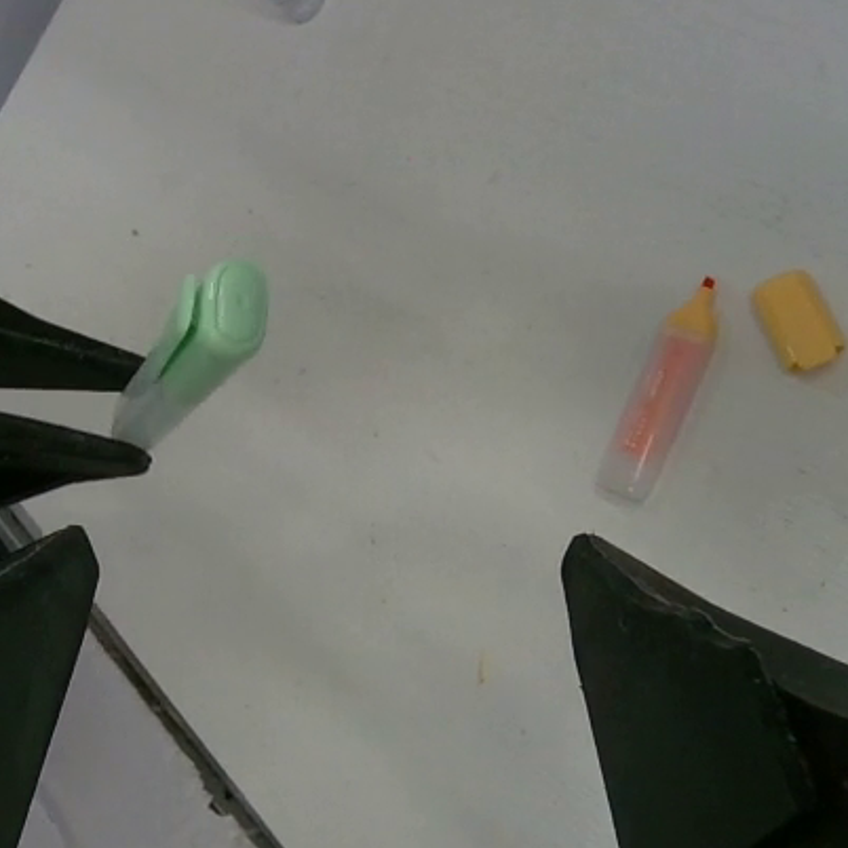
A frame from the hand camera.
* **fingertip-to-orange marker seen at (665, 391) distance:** 25.7 cm.
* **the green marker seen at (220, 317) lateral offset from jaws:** Left 2.6 cm.
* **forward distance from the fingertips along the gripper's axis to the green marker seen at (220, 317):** 5.9 cm.
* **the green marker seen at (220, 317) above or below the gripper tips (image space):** Above.
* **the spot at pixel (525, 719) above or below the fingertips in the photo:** Below.
